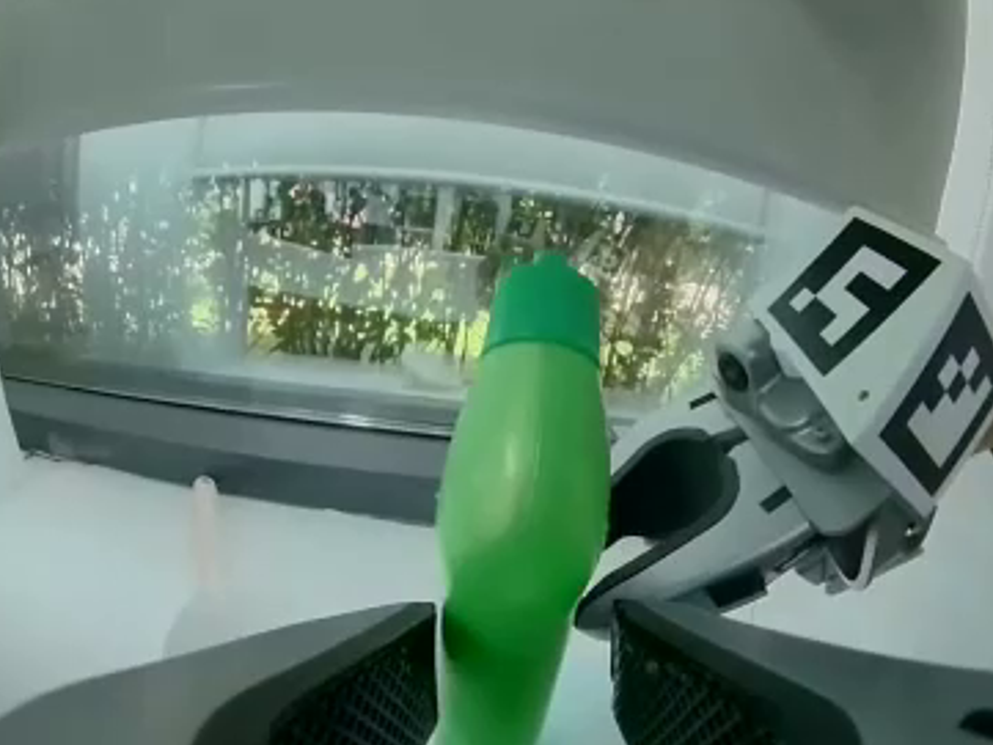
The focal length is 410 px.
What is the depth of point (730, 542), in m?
0.134
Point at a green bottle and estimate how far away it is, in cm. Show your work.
Pixel: (524, 479)
Edge pixels: (439, 538), (601, 548)
Size in the image = √((601 - 439)² + (548 - 538)²) = 162 px
Real size ≈ 3.7 cm
Depth = focal length · real size / size in the image = 410 · 3.7 / 162 = 9.4 cm
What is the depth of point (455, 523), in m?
0.091
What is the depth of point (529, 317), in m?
0.100
